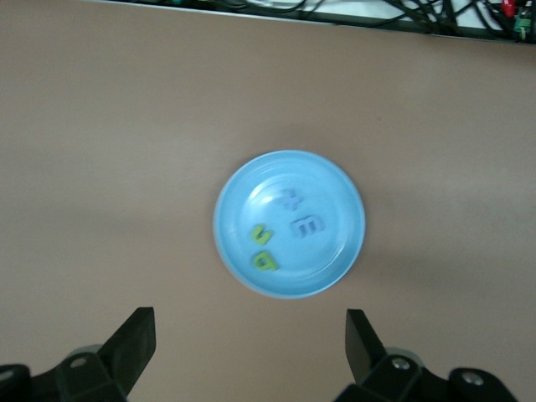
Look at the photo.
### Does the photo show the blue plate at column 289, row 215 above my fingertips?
Yes.

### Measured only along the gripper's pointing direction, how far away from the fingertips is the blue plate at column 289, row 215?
290 mm forward.

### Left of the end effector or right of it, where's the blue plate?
Right, judging by the image.

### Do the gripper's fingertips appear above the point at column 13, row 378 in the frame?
Yes.

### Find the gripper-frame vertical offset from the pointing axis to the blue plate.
22 mm up relative to the gripper axis.

